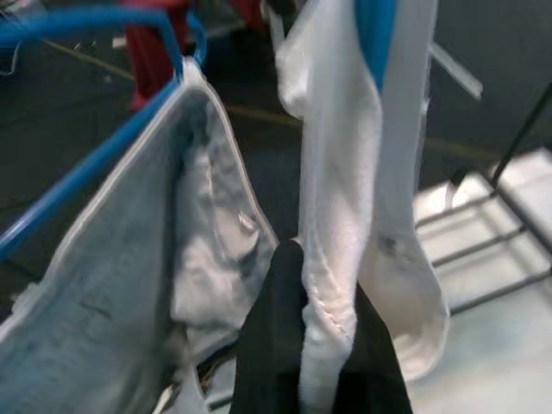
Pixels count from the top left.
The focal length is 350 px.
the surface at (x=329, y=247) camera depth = 2.4 inches.
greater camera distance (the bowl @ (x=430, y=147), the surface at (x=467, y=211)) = Not in view.
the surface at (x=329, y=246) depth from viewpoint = 2.4 inches.
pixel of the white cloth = (x=346, y=215)
